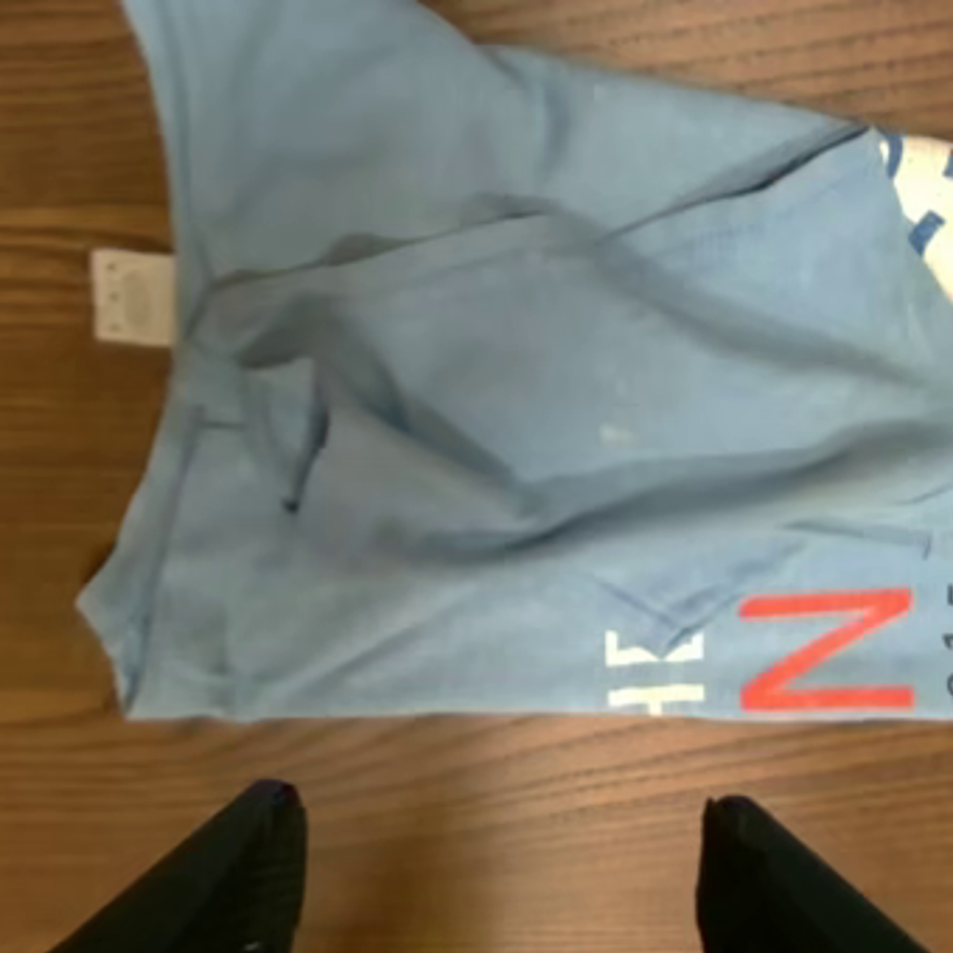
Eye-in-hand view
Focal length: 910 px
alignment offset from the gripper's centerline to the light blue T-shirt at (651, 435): right: 44 millimeters, down: 32 millimeters
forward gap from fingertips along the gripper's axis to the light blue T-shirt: 191 millimeters
